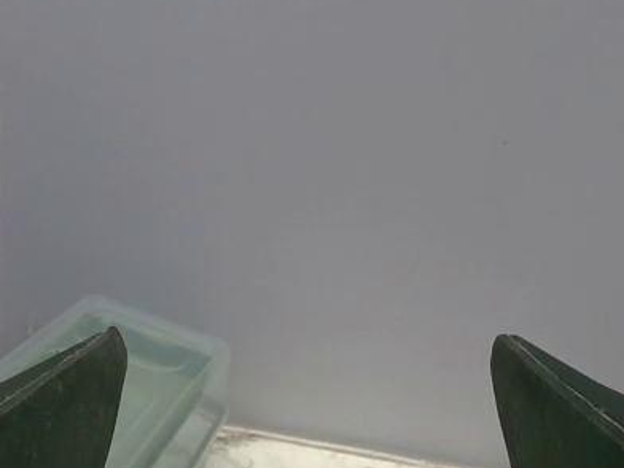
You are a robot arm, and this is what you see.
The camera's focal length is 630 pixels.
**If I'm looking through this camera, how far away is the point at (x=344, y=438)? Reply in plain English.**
Roughly 92.2 cm.

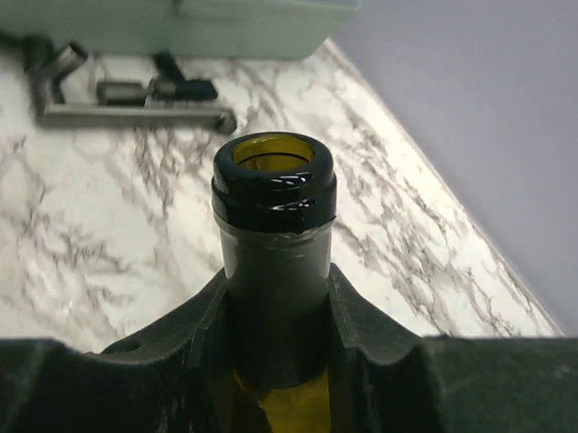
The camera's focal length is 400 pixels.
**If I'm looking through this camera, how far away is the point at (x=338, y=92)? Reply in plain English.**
Roughly 60.9 cm.

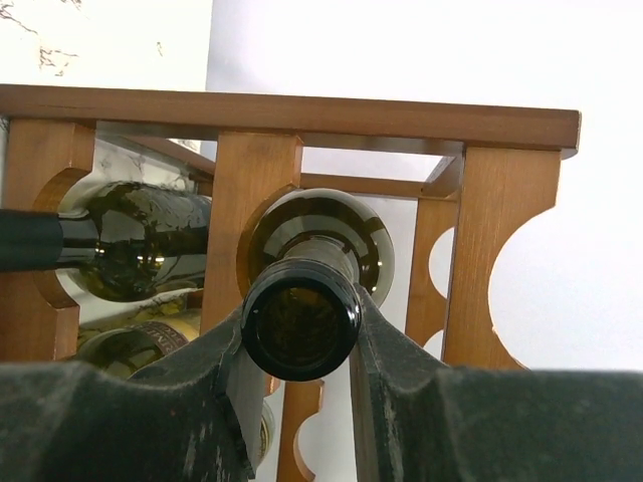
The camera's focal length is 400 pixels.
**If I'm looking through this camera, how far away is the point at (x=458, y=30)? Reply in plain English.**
Roughly 41.1 cm.

